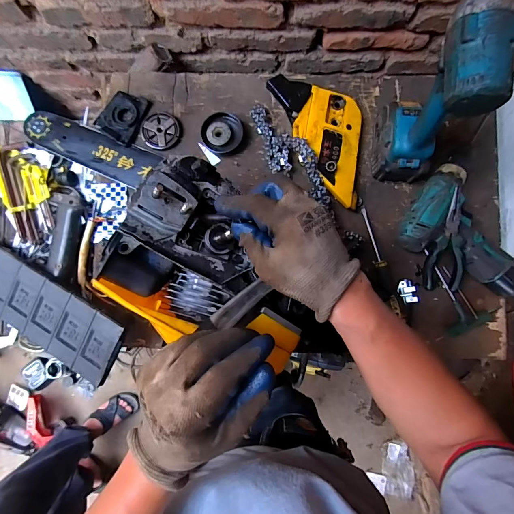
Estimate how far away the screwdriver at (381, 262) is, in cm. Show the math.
Edges: (361, 206), (406, 321)
Real size across the view ≈ 19.7 cm
Size in pixels = sqrt((406 - 361)^2 + (321 - 206)^2) = 123 px
Focal length ≈ 320 px
Depth = focal length * real size / size in pixels = 320 * 19.7 / 123 = 51.3 cm
